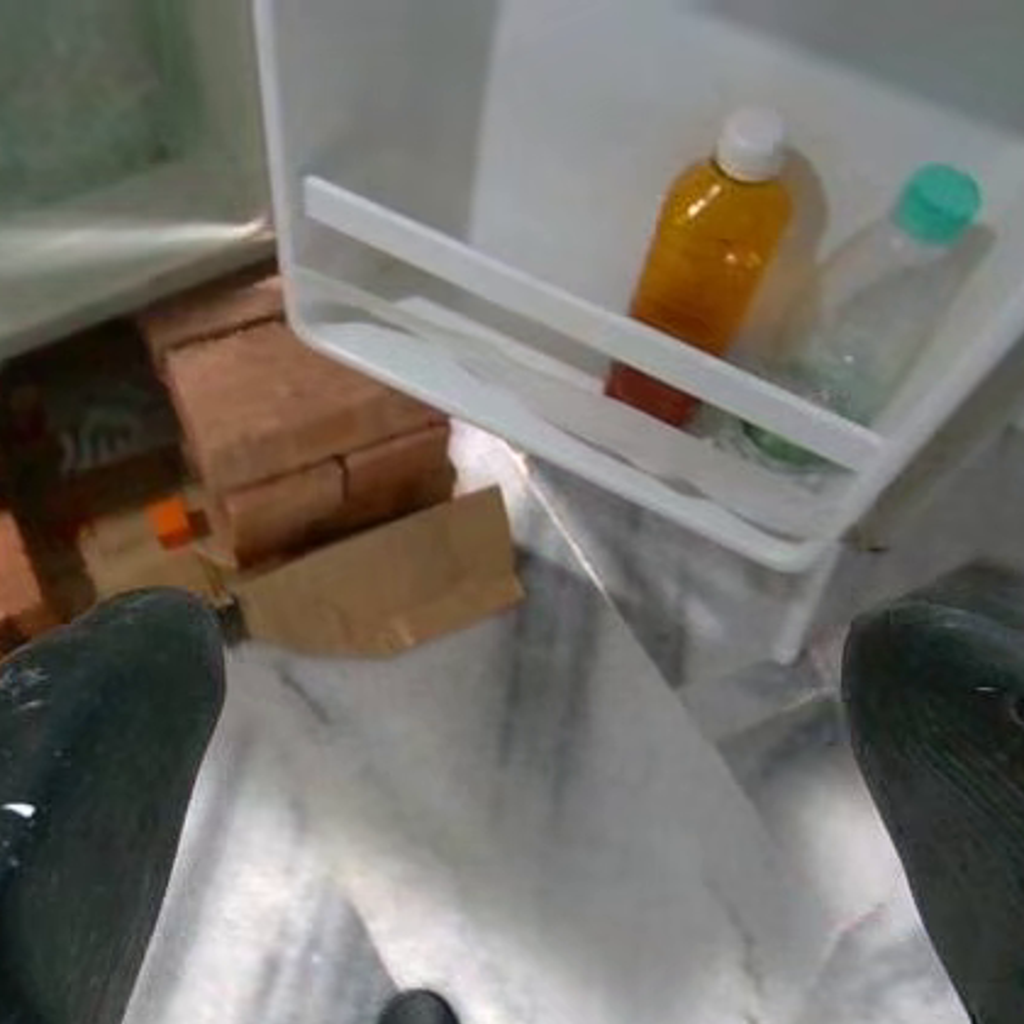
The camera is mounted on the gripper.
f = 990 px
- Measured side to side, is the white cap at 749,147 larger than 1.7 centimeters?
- Yes
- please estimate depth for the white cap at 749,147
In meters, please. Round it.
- About 0.43 meters
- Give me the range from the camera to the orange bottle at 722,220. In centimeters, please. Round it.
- About 46 centimeters
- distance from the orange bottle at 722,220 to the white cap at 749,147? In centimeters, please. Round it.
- About 3 centimeters
